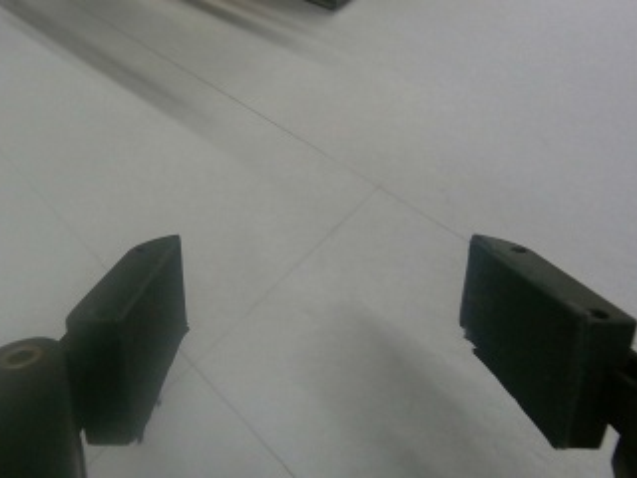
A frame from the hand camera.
farther object (the surface at [24, 373] | the surface at [241, 168]): The surface at [241, 168].
the surface at [482, 355] distance to camera: 9.4 cm.
camera-to-surface at [14, 311] distance: 14.6 cm.
camera-to-surface at [307, 317] distance: 14.1 cm.
nearest to cam (the surface at [62, 277]|the surface at [335, 100]): The surface at [62, 277].
